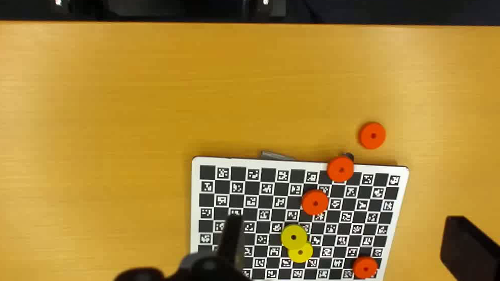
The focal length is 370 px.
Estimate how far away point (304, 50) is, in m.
0.472
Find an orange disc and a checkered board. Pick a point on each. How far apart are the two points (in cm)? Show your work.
Orange disc: pixel (373, 131), depth ~ 50.8 cm
Checkered board: pixel (254, 188), depth ~ 50.2 cm
Offset across the image ~ 18.0 cm
Depth offset = 50.8 - 50.2 = 0.6 cm
Distance = sqrt(offset across the image**2 + depth offset**2) = sqrt(18.0**2 + 0.6**2) = 18.0 cm
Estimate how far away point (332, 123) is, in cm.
50.7
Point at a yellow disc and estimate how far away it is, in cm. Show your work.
Pixel: (294, 235)
Edge pixels: (281, 236), (306, 236)
Size in the image = 306 - 281 = 25 px
Real size ~ 3.7 cm
Distance = focal length * real size / size in the image = 370 * 3.7 / 25 = 54.8 cm
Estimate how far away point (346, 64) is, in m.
0.484
